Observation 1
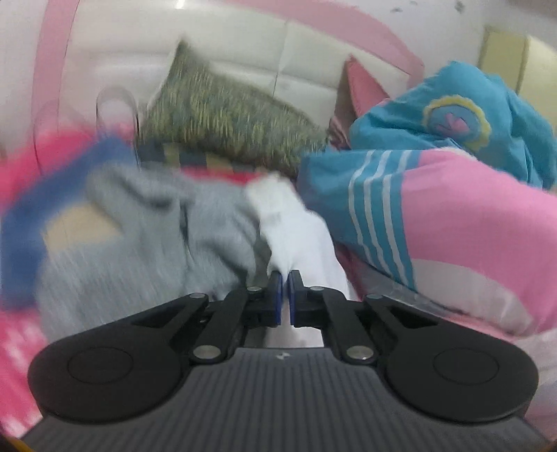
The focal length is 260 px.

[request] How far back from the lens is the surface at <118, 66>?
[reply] 50.5cm
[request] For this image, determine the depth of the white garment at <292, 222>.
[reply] 17.1cm
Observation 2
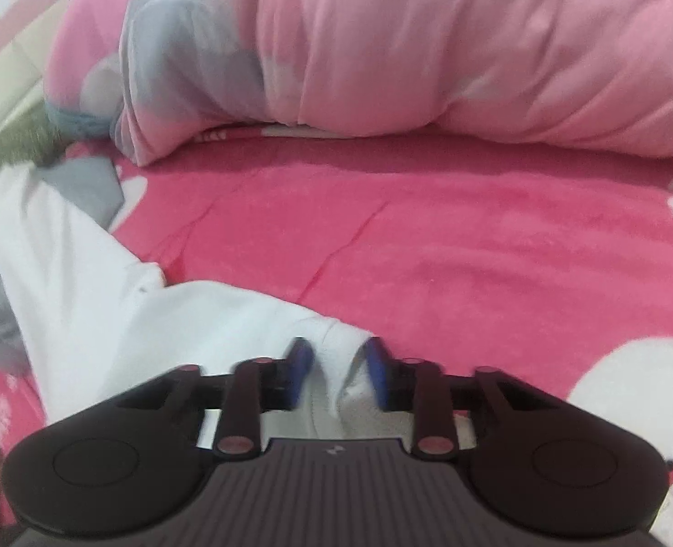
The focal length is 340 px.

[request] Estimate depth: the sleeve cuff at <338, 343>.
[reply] 13.4cm
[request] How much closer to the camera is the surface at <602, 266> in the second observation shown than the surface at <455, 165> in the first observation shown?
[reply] 9.0cm
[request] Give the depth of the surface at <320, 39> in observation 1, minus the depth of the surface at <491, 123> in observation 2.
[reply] 54.6cm
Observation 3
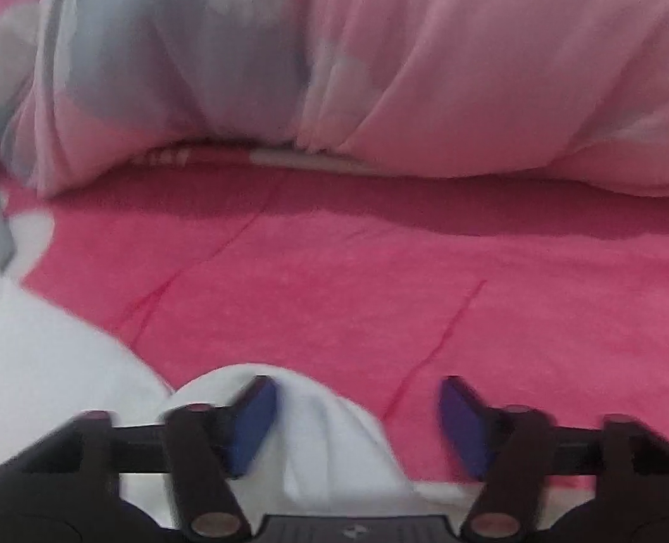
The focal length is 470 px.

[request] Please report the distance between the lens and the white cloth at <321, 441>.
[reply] 13.5cm
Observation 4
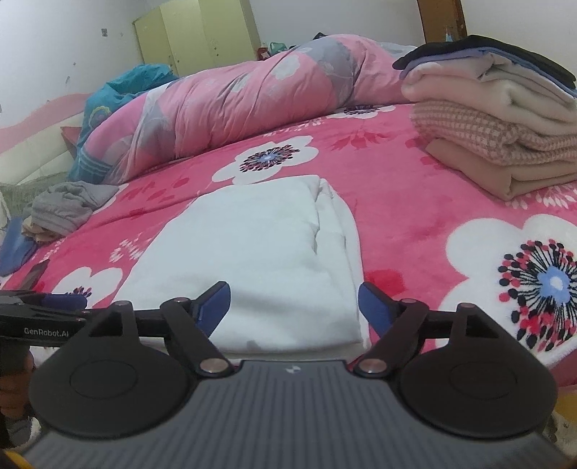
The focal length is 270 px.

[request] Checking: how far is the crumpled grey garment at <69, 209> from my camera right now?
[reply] 57.9cm
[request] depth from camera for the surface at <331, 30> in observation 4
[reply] 213.0cm
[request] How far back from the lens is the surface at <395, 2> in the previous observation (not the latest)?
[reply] 13.8cm
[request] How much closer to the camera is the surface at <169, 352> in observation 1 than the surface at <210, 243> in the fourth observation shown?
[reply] 23.1cm
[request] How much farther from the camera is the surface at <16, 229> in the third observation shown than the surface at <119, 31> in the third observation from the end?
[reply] 10.8cm
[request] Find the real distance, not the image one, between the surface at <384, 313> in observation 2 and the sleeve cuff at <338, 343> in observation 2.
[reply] 5.2cm
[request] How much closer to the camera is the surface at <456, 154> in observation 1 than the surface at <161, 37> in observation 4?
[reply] 157.6cm
